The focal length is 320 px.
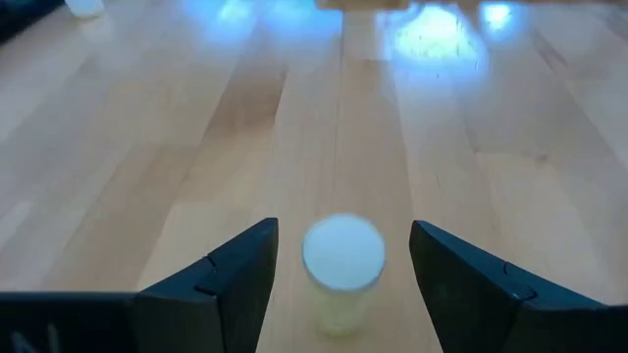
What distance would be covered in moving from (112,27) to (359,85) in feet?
0.928

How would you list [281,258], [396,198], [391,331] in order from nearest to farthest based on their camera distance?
[391,331]
[281,258]
[396,198]

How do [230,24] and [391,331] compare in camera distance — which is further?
[230,24]

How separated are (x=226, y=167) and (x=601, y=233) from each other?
22.1 cm

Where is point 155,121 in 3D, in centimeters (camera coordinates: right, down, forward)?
(-12.1, -4.4, 23.8)

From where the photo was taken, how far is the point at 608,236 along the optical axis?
17.1 centimetres

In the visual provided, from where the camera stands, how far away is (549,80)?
27.0 centimetres

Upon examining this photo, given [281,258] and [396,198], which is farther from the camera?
[396,198]

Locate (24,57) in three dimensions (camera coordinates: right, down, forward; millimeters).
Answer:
(-279, -116, 300)

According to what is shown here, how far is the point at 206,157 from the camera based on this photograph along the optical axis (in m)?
0.213

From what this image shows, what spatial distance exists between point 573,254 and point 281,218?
0.157 m

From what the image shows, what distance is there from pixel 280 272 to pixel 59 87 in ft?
0.854

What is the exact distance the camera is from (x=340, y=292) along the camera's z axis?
9.5 cm

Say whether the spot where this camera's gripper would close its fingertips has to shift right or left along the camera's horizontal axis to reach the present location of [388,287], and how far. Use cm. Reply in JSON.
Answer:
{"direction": "right", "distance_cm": 2.5}

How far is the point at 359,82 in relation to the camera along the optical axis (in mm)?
269

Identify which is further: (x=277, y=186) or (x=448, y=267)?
(x=277, y=186)

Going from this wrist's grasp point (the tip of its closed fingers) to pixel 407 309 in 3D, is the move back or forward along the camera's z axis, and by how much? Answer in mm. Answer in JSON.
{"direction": "forward", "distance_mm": 38}

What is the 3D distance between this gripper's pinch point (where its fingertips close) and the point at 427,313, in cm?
7.0

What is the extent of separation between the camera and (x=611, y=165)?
205mm

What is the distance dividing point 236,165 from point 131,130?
0.295 feet

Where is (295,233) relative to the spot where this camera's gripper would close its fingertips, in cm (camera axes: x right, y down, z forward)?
(-2.2, 1.1, 6.5)

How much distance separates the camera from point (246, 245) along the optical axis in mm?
80

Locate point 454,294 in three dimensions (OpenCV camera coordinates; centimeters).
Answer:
(3.4, 2.9, 7.8)

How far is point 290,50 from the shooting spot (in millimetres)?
306

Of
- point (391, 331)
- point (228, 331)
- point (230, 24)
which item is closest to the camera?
point (228, 331)

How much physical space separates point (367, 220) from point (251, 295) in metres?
0.114

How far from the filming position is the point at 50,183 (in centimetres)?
19.8
